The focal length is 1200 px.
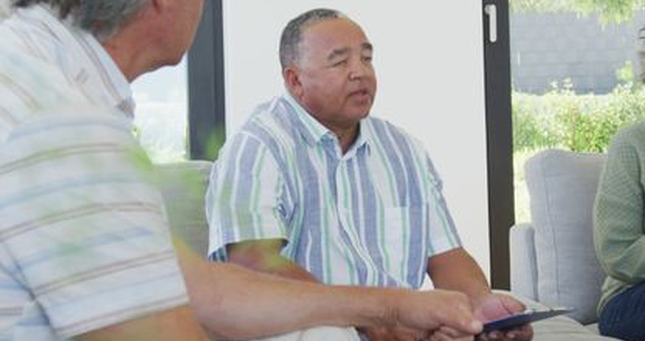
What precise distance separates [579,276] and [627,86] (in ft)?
8.99

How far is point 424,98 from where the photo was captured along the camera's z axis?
509 centimetres

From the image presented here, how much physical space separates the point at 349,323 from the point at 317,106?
3.51 ft

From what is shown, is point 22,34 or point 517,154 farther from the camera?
point 517,154

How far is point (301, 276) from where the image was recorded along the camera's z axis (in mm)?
2058

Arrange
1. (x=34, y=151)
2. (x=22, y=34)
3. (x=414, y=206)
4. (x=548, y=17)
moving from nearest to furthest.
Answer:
(x=34, y=151), (x=22, y=34), (x=414, y=206), (x=548, y=17)

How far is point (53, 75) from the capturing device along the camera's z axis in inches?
34.5

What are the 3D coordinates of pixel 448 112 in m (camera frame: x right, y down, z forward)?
(0.54, -0.25, 5.11)

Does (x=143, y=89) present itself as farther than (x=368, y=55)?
Yes

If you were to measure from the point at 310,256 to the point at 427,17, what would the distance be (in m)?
2.95

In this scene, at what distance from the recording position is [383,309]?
4.96 ft

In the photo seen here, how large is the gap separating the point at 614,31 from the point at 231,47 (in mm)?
1835

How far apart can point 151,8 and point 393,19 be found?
411cm

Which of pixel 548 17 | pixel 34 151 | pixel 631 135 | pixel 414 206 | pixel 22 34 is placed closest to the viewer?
pixel 34 151

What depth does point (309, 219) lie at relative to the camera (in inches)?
91.1

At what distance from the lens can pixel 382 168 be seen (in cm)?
243

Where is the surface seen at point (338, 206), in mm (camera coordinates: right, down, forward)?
(32, 72, 2358)

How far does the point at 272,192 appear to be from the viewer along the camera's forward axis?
2243mm

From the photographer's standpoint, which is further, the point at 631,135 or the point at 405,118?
the point at 405,118

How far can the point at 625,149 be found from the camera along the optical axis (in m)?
2.88

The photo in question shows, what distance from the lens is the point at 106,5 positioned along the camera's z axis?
98 centimetres

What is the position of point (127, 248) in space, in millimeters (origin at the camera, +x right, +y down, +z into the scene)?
(-128, 51, 788)

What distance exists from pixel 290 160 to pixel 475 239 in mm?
2927
